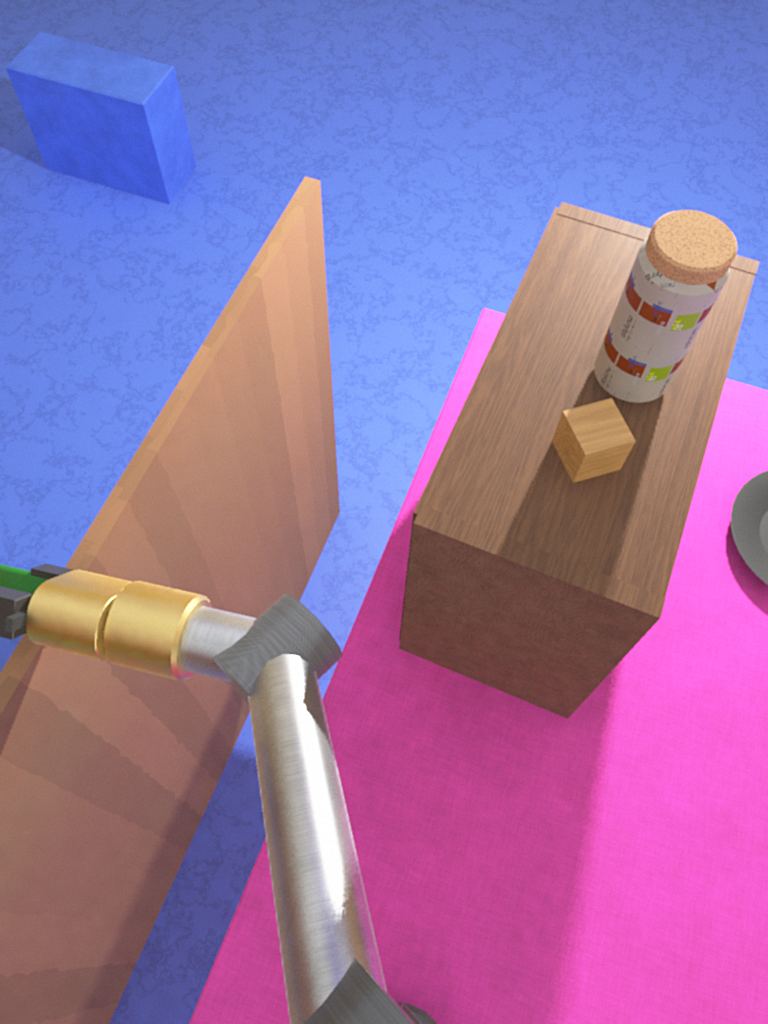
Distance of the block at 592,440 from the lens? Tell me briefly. Estimated at 0.571 meters.
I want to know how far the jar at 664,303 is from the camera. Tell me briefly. I'd estimate 0.535 meters.
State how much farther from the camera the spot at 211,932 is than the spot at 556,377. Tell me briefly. About 0.719 meters further away.
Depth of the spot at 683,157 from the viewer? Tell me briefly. Maybe 2.318 meters.
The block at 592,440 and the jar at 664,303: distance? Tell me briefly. Straight line: 0.103 meters.
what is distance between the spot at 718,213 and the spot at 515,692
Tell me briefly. Just about 1.905 meters.
